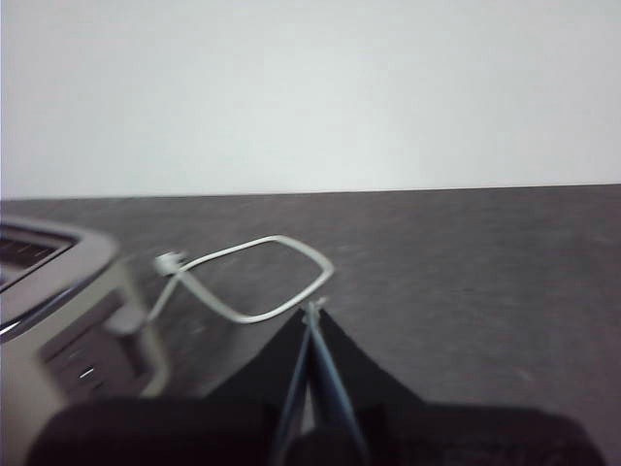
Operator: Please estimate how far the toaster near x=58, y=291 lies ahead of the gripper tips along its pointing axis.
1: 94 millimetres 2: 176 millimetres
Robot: 2
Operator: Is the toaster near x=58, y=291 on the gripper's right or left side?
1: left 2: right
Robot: 1
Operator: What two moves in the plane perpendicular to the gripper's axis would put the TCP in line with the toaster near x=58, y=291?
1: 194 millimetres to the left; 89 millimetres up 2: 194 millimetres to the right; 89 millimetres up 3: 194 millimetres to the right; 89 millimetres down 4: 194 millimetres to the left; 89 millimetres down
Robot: 4
